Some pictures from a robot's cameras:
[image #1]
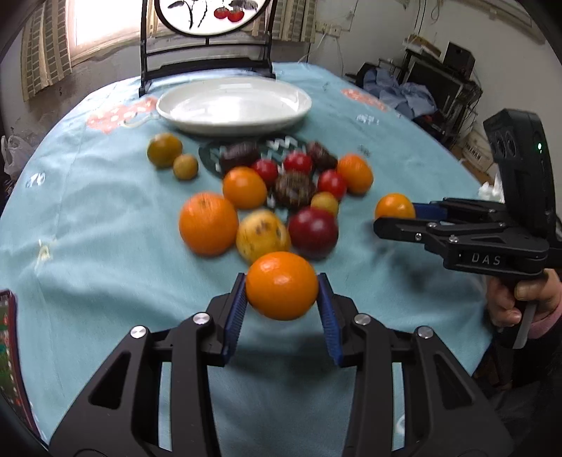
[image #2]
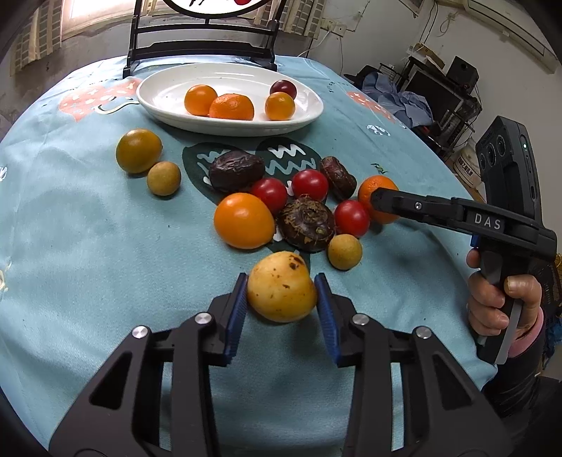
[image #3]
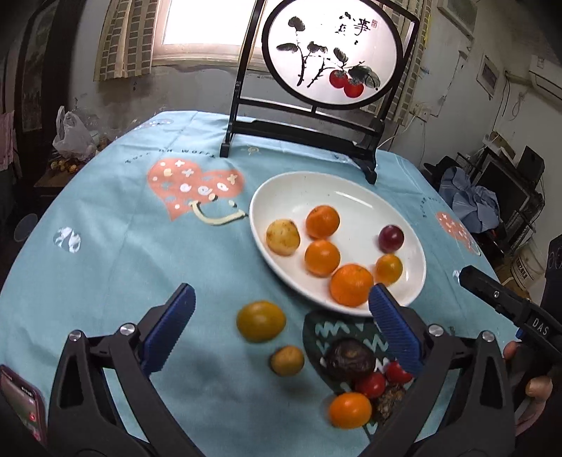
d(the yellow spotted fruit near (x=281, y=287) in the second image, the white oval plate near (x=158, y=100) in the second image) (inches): 11.0
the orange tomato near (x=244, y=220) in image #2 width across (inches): 1.4
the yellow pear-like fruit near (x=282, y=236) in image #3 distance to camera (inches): 9.0
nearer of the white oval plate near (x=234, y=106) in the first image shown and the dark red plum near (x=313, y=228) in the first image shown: dark red plum
